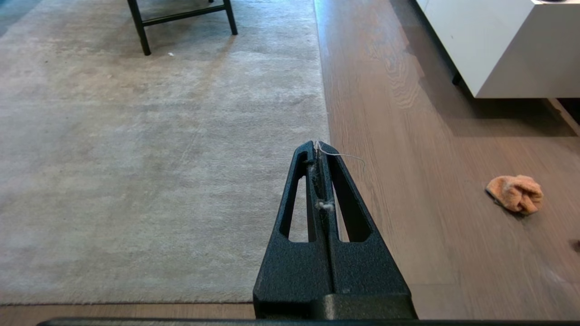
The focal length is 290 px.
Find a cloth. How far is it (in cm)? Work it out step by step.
Position in the image: (515, 194)
Edge pixels: (510, 212), (518, 174)
Apparent size = sqrt((518 - 510)^2 + (212 - 174)^2) = 39 px
Real size ≈ 10.8 cm
Distance = focal length * real size / apparent size = 290 * 10.8 / 39 = 80.3 cm
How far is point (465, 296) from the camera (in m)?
0.688
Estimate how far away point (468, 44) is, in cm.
98.8
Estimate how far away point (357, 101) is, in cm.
110.2
